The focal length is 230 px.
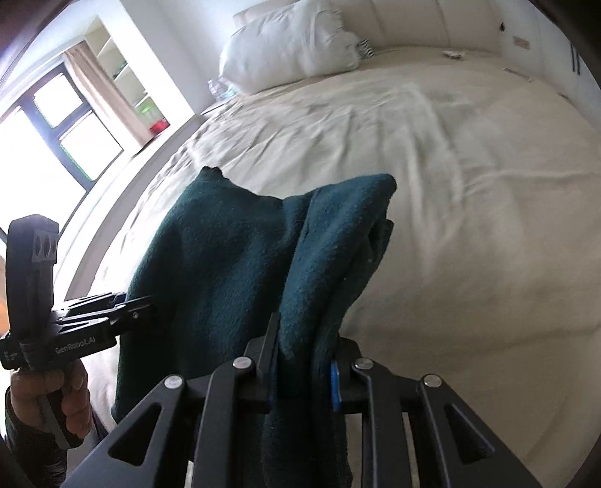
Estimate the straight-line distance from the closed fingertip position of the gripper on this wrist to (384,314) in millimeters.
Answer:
109

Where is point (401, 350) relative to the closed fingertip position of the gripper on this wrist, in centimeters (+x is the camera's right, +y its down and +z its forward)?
(8.7, 4.3, 5.2)

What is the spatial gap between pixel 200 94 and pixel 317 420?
2.31 metres

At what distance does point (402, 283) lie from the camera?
0.704ft

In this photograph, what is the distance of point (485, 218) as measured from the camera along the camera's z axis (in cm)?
21.1

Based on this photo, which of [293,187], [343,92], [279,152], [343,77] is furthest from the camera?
[343,77]

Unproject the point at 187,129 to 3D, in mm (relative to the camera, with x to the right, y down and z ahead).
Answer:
(-936, -1079, 1501)

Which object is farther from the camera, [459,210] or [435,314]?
[459,210]

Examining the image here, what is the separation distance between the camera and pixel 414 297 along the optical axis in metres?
0.20

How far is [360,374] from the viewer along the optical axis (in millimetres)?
72

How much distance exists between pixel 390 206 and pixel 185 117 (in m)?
2.10

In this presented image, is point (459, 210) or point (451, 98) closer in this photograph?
point (459, 210)

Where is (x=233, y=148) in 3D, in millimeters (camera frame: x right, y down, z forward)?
(-190, -313, 568)

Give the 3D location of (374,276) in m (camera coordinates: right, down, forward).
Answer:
(0.075, 0.016, 0.230)

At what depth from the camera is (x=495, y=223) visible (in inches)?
7.96

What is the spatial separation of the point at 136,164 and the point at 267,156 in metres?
1.68

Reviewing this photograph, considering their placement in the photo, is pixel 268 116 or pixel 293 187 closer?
pixel 293 187

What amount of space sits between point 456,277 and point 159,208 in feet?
2.15

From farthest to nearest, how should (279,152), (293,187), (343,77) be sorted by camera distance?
1. (343,77)
2. (279,152)
3. (293,187)

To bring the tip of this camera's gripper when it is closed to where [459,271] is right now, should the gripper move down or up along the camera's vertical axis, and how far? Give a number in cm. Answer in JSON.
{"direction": "up", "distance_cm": 2.5}

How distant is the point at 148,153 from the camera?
4.595 ft

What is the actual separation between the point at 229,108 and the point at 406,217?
1051mm

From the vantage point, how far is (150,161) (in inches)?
50.48

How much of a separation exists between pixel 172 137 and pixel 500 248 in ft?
6.45

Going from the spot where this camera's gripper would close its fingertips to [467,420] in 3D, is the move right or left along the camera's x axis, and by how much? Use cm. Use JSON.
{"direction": "right", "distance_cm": 5.0}

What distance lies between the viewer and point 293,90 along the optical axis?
0.76 metres

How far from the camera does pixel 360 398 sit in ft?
0.21
